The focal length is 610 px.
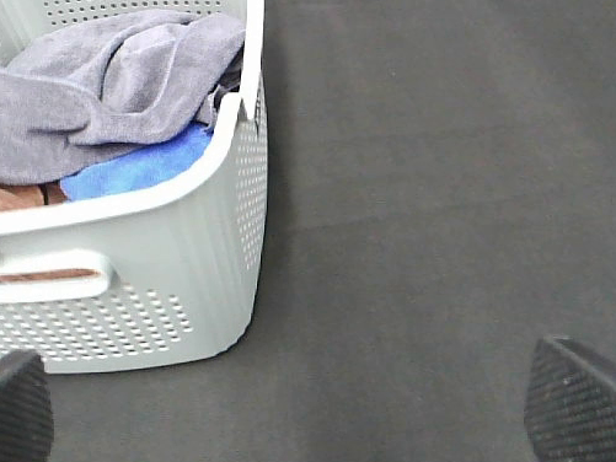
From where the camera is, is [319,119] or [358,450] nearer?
[358,450]

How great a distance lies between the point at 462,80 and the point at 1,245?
1.501 ft

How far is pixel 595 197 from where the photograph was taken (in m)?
0.50

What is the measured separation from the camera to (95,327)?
14.47 inches

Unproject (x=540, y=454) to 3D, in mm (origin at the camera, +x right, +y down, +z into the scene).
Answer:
(45, 43, 120)

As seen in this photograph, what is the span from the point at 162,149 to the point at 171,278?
170mm

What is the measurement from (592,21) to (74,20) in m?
0.52

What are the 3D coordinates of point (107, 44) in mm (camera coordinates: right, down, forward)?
(-169, -157, 506)

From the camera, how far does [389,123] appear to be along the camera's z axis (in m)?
0.57

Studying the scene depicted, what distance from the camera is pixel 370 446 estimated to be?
393 mm

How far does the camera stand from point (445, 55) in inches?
24.52

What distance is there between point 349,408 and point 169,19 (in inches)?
14.40

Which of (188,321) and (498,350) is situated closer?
(188,321)

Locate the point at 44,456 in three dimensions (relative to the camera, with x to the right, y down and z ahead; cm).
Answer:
(-5.1, 4.3, 11.6)

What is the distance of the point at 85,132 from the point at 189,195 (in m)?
0.23

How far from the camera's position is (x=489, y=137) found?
55.0cm

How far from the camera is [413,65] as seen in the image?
616 millimetres

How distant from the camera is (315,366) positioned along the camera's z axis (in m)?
0.43

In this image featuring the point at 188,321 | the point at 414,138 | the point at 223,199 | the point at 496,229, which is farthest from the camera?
the point at 414,138

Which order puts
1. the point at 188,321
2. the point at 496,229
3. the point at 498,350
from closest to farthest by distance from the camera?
the point at 188,321, the point at 498,350, the point at 496,229

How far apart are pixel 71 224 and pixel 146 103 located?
24.5 centimetres

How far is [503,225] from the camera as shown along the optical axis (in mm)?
490

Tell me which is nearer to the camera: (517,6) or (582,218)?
(582,218)
